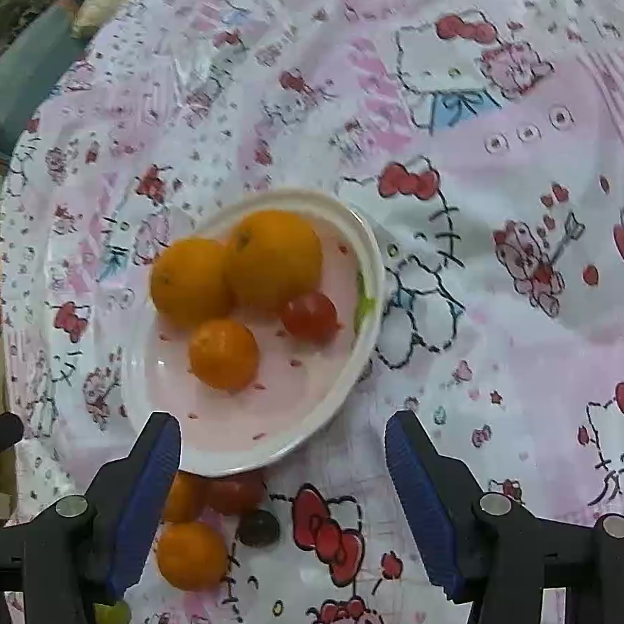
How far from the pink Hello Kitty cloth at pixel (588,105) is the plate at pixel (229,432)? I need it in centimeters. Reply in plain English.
Looks like 29.3 centimeters.
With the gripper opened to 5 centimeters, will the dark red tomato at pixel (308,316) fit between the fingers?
yep
